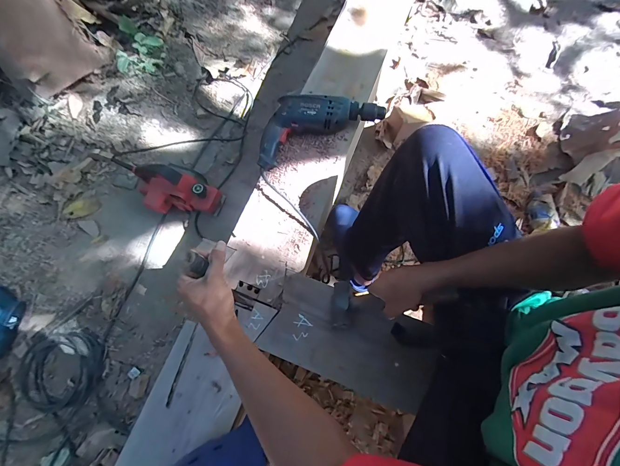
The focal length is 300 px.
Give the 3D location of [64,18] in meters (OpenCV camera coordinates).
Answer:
(-0.805, -0.702, 0.994)

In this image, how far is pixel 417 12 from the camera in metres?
1.18

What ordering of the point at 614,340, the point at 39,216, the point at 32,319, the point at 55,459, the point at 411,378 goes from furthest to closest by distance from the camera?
the point at 39,216 → the point at 32,319 → the point at 55,459 → the point at 411,378 → the point at 614,340

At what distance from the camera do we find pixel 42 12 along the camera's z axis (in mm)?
953

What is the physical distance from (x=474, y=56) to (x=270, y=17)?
2.635 ft

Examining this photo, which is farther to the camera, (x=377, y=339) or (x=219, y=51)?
(x=219, y=51)

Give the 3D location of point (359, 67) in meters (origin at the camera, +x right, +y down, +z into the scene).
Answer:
(0.129, -0.428, 0.787)

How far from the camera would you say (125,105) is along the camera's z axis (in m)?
1.06

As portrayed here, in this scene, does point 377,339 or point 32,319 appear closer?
point 377,339

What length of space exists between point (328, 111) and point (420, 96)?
561 mm

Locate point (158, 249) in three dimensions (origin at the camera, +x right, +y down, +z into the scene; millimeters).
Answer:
(-469, 51, 936)

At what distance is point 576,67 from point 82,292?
183.4 centimetres

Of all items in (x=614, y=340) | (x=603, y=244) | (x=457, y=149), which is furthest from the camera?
(x=457, y=149)

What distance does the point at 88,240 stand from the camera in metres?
0.94

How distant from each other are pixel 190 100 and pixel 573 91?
4.499ft

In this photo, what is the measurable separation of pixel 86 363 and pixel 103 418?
15.3 cm

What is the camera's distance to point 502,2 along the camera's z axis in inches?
46.86

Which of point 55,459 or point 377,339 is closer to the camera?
point 377,339

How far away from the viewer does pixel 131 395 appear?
815 mm

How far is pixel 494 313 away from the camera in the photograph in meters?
0.46

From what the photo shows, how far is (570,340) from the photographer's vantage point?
0.28 metres

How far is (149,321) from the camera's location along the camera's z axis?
0.88 meters

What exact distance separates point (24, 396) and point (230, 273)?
2.349ft
